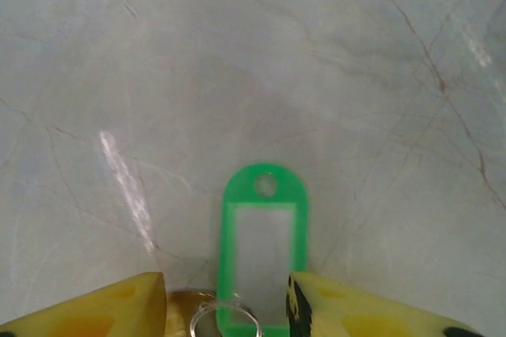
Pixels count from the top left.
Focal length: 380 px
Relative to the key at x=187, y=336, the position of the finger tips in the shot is higher.
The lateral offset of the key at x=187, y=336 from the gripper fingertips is 10 millimetres to the left.
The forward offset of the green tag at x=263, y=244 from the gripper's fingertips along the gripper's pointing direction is 10 millimetres.
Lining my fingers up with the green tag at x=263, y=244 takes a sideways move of 10 millimetres to the right.
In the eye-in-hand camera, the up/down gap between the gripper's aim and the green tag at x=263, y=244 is 7 millimetres up.
